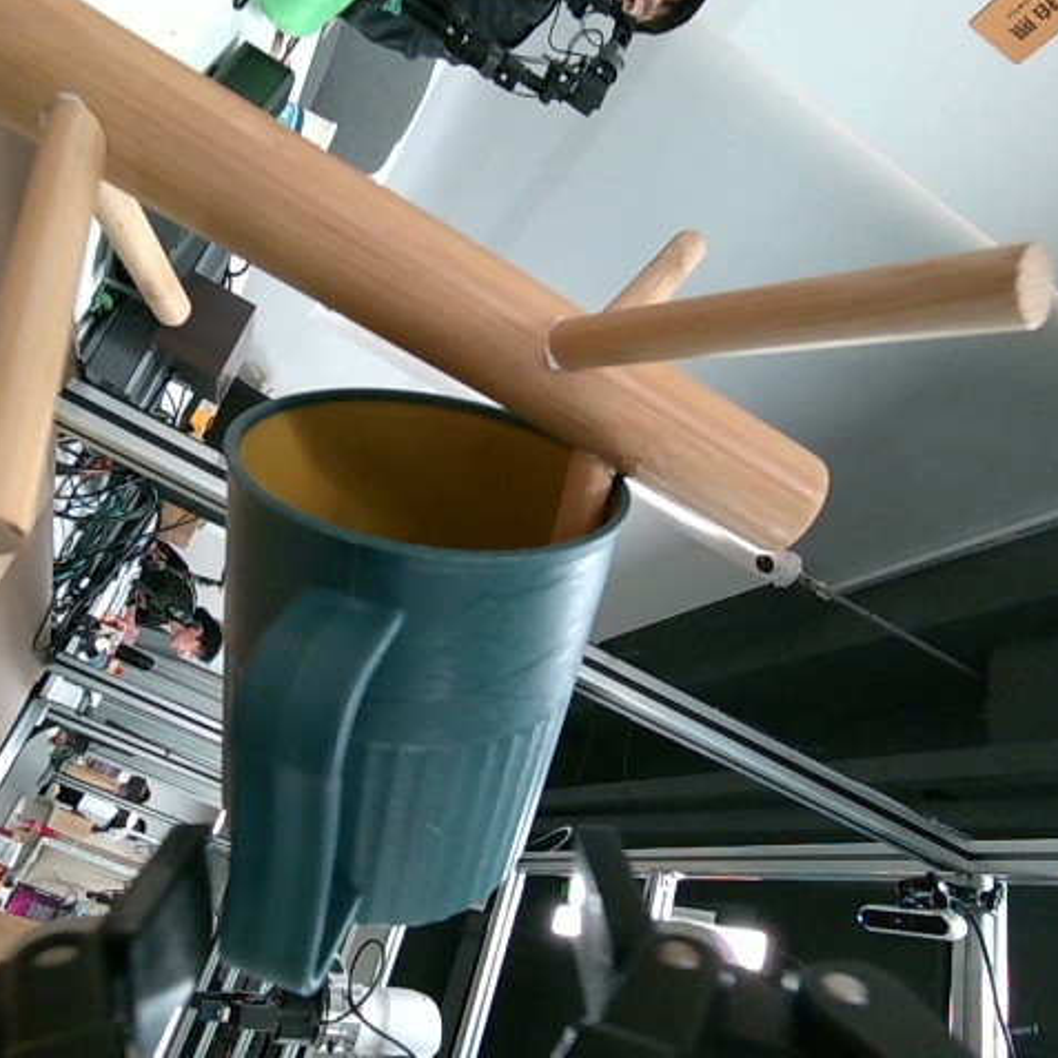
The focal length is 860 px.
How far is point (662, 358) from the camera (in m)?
0.143
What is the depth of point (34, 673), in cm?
165.8
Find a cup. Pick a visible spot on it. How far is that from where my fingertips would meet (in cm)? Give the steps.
Where the fingertips would meet: at (396, 860), depth: about 16.4 cm
Cup: at (411, 613), depth: about 14.2 cm
Ahead = object depth - fingertip depth = 14.2 - 16.4 = -2.2 cm
Right of the fingertips: about 0.4 cm
Down from the fingertips: about -4.9 cm
Distance = sqrt(ahead^2 + right^2 + down^2) = sqrt((-2.2)^2 + 0.4^2 + (-4.9)^2) = 5.4 cm
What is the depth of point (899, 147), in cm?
238.9
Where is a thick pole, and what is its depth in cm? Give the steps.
Location: (209, 160)
Opposite edges: (292, 282), (357, 173)
Span in the image = sqrt((357 - 292)^2 + (282 - 173)^2) = 127 px
Real span: about 2.2 cm
Depth = focal length * real span / span in the image = 860 * 2.2 / 127 = 14.9 cm
